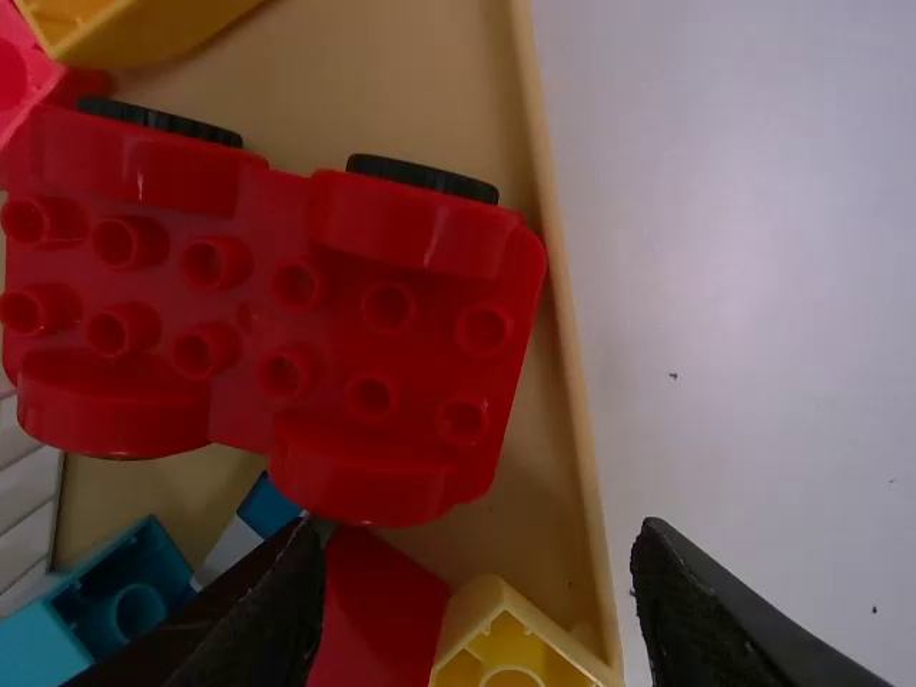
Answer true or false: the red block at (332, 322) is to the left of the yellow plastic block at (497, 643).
true
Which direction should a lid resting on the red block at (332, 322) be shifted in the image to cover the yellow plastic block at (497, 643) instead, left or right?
right
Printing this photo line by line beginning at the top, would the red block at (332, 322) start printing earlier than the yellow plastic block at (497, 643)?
yes
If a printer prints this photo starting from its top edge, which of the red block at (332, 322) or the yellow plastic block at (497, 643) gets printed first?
the red block
